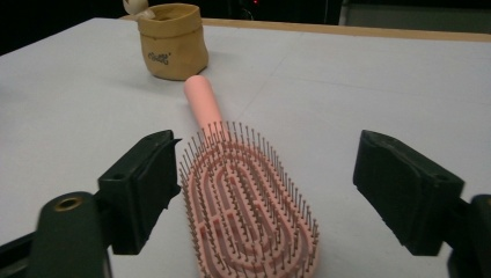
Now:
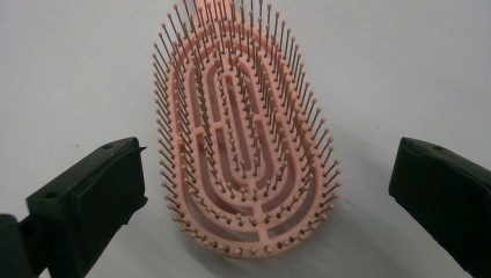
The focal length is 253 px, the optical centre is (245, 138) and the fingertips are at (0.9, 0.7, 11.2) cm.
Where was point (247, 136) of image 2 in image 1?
[250, 216]
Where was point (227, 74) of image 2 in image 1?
[230, 176]
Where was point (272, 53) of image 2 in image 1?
[259, 158]
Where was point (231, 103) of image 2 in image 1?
[236, 195]
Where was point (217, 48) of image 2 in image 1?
[222, 159]
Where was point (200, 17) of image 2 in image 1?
[209, 142]
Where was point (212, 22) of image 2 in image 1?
[216, 144]
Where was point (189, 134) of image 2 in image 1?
[208, 221]
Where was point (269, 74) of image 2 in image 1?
[259, 172]
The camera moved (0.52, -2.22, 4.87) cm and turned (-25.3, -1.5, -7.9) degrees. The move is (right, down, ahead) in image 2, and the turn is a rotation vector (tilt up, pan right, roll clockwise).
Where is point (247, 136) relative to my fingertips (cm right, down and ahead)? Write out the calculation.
Same point in image 1: (250, 216)
Lens distortion: small
Without the rotation = (250, 216) rotated by (25.3, 1.5, 7.9) degrees = (254, 102)
Parallax in y = 102 − 136 = -34 px
Pixels from centre = 102 − 138 = -36 px
Depth = (focal length × move down − pixels from centre × move ahead) / parallax = (253 × (-2.22) − (-36) × 4.87) / (-34) = (-561.66 − (-175.32)) / (-34) = -386.34 / (-34) = 11.4 cm
Right of the camera = (x − centre x) × depth / focal length = (247 − 245) × 11.4 / 253 = 0.1 cm
Down from the camera = (y − centre y) × depth / focal length = (136 − 138) × 11.4 / 253 = -0.1 cm
From the fingertips = (right, down, depth) − fingertips = (0.1, -0.1, 11.4) − (0.9, 0.7, 11.2) = (-0.8, -0.8, 0.2) cm
Between the fingers? yes
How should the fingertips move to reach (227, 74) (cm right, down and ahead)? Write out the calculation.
Same point in image 1: (230, 176)
Lens distortion: small
Without the rotation = (230, 176) rotated by (25.3, 1.5, 7.9) degrees = (239, 60)
Parallax in y = 60 − 74 = -14 px
Pixels from centre = 60 − 138 = -78 px
Depth = (focal length × move down − pixels from centre × move ahead) / parallax = (253 × (-2.22) − (-78) × 4.87) / (-14) = (-561.66 − (-379.86)) / (-14) = -181.8 / (-14) = 13.0 cm
Right of the camera = (x − centre x) × depth / focal length = (227 − 245) × 13.0 / 253 = -0.9 cm
Down from the camera = (y − centre y) × depth / focal length = (74 − 138) × 13.0 / 253 = -3.3 cm
From the fingertips = (right, down, depth) − fingertips = (-0.9, -3.3, 13.0) − (0.9, 0.7, 11.2) = (-1.8, -4.0, 1.8) cm
Between the fingers? no
